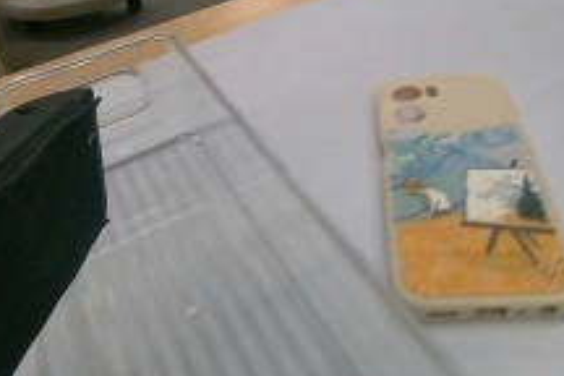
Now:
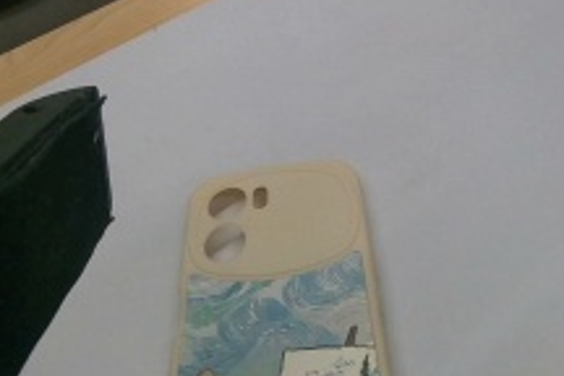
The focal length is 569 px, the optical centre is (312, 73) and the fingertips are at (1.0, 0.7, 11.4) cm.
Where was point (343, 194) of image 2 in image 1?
[493, 92]
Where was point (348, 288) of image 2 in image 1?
[507, 141]
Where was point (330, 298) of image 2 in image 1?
[495, 145]
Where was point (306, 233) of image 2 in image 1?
[471, 111]
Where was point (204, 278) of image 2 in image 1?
[399, 131]
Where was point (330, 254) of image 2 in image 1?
[490, 122]
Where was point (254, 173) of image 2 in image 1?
[424, 79]
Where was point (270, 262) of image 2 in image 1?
[447, 124]
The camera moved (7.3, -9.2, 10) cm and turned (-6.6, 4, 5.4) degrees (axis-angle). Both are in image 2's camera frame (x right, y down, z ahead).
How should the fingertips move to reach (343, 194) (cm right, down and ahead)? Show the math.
Same point in image 1: (493, 92)
Lens distortion: small
Corrected for the turn = (493, 92) rotated by (6.6, -4, -5.4) degrees = (449, 12)
Parallax in y = 12 - 194 = -182 px
Pixels from centre = 12 - 73 = -61 px
Depth = (focal length * move down - pixels from centre * move ahead) / parallax = (569 * (-9.2) - (-61) * 10) / (-182) = (-5234.8 - (-610)) / (-182) = -4624.8 / (-182) = 25.4 cm
Right of the camera = (x - centre x) * depth / focal length = (343 - 312) * 25.4 / 569 = 1.4 cm
Down from the camera = (y - centre y) * depth / focal length = (194 - 73) * 25.4 / 569 = 5.4 cm
Offset = (right, down, depth) - fingertips = (1.4, 5.4, 25.4) - (1.0, 0.7, 11.4) = (0.4, 4.7, 14.0) cm
Between the fingers? no
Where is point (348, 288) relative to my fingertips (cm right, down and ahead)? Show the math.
Same point in image 1: (507, 141)
Lens distortion: small
Corrected for the turn = (507, 141) rotated by (6.6, -4, -5.4) degrees = (465, 58)
Parallax in y = 58 - 288 = -230 px
Pixels from centre = 58 - 73 = -15 px
Depth = (focal length * move down - pixels from centre * move ahead) / parallax = (569 * (-9.2) - (-15) * 10) / (-230) = (-5234.8 - (-150)) / (-230) = -5084.8 / (-230) = 22.1 cm
Right of the camera = (x - centre x) * depth / focal length = (348 - 312) * 22.1 / 569 = 1.4 cm
Down from the camera = (y - centre y) * depth / focal length = (288 - 73) * 22.1 / 569 = 8.4 cm
Offset = (right, down, depth) - fingertips = (1.4, 8.4, 22.1) - (1.0, 0.7, 11.4) = (0.4, 7.7, 10.7) cm
Between the fingers? no
